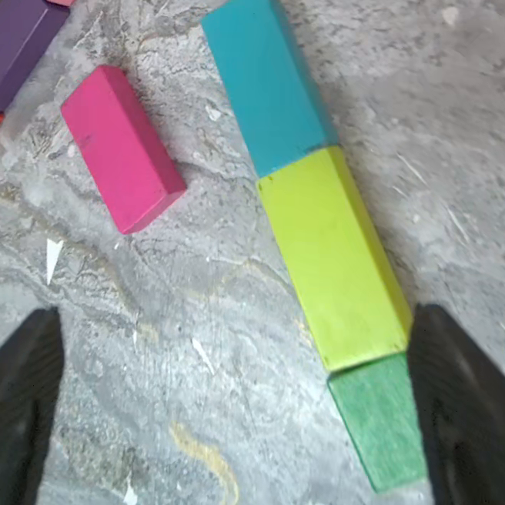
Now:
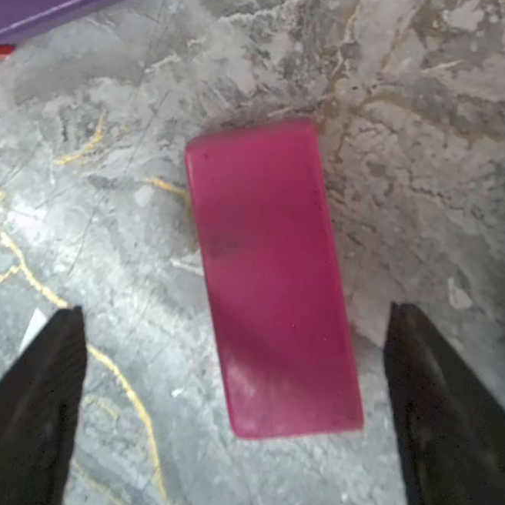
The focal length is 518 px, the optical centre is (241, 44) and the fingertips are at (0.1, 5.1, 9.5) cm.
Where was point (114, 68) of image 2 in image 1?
[42, 98]
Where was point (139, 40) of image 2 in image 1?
[47, 79]
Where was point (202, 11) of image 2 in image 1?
[65, 49]
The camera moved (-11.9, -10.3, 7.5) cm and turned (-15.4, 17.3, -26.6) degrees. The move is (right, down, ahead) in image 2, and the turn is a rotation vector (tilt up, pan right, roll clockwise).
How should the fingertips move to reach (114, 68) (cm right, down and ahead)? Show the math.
Same point in image 1: (42, 98)
Lens distortion: small
With the camera's turn undone = (42, 98) rotated by (15.4, -17.3, 26.6) degrees = (-143, -201)
Shift in y = -201 - 68 = -269 px
Pixels from centre = -201 - 44 = -245 px
Depth = (focal length * move down - pixels from centre * move ahead) / shift = (518 * (-10.3) - (-245) * 7.5) / (-269) = (-5335.4 - (-1837.5)) / (-269) = -3497.9 / (-269) = 13.0 cm
Right of the camera = (x - centre x) * depth / focal length = (114 - 241) * 13.0 / 518 = -3.2 cm
Down from the camera = (y - centre y) * depth / focal length = (68 - 44) * 13.0 / 518 = 0.6 cm
From the fingertips = (right, down, depth) - fingertips = (-3.2, 0.6, 13.0) - (0.1, 5.1, 9.5) = (-3.3, -4.5, 3.5) cm
Between the fingers? no
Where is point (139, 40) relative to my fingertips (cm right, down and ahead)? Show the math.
Same point in image 1: (47, 79)
Lens distortion: small
With the camera's turn undone = (47, 79) rotated by (15.4, -17.3, 26.6) degrees = (-128, -220)
Shift in x = -128 - 139 = -267 px
Pixels from centre = -128 - 241 = -369 px
Depth = (focal length * move right - pixels from centre * move ahead) / shift = (518 * (-11.9) - (-369) * 7.5) / (-267) = (-6164.2 - (-2767.5)) / (-267) = -3396.7 / (-267) = 12.7 cm
Right of the camera = (x - centre x) * depth / focal length = (139 - 241) * 12.7 / 518 = -2.5 cm
Down from the camera = (y - centre y) * depth / focal length = (40 - 44) * 12.7 / 518 = -0.1 cm
From the fingertips = (right, down, depth) - fingertips = (-2.5, -0.1, 12.7) - (0.1, 5.1, 9.5) = (-2.6, -5.2, 3.2) cm
Between the fingers? no
